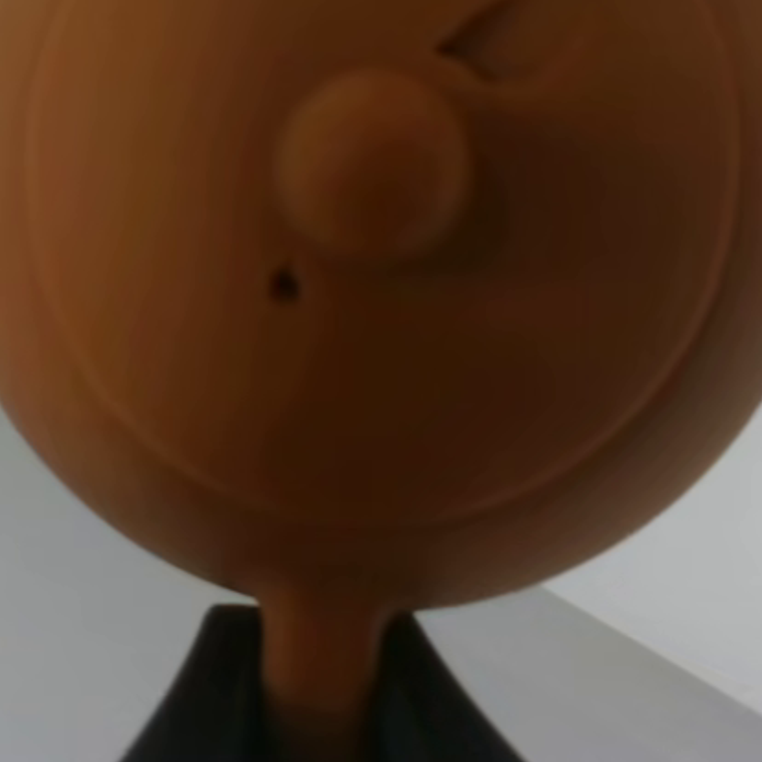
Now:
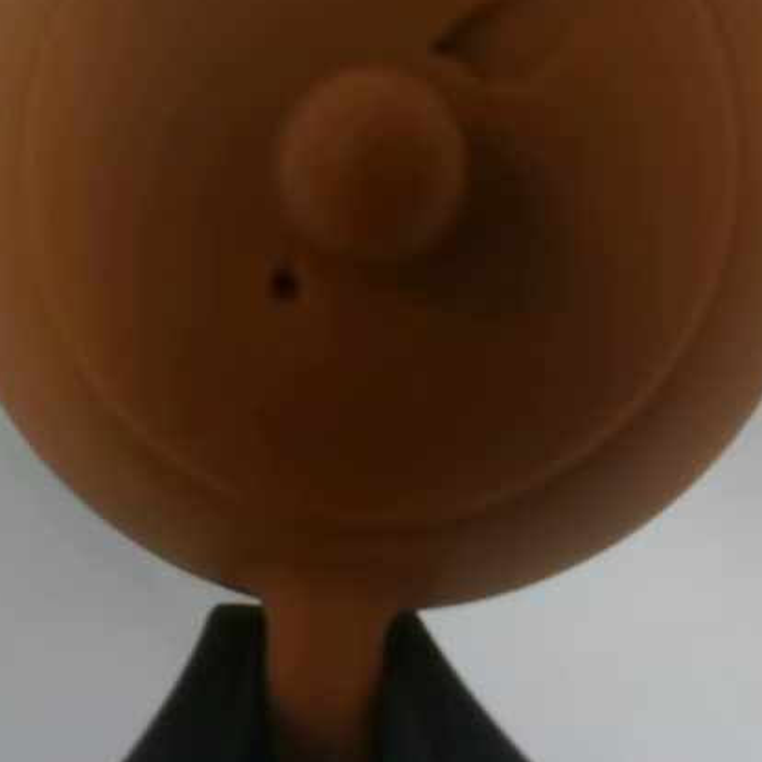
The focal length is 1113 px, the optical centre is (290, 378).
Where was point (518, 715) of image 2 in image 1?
out of view
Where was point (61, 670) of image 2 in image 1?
hidden
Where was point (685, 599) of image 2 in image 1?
out of view
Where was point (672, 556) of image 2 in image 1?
out of view
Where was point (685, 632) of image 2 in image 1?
out of view
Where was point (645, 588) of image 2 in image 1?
out of view
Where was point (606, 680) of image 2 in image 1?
out of view
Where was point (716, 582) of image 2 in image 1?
out of view
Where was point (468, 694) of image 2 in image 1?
on the gripper
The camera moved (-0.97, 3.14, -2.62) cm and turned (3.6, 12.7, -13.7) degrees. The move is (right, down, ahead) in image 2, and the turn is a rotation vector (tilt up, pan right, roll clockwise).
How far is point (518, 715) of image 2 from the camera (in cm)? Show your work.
Same point in image 1: out of view, so can't triangulate
Estimated depth ~ 34.5 cm
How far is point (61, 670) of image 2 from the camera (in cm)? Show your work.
Same point in image 1: hidden, so can't triangulate
Estimated depth ~ 35.1 cm
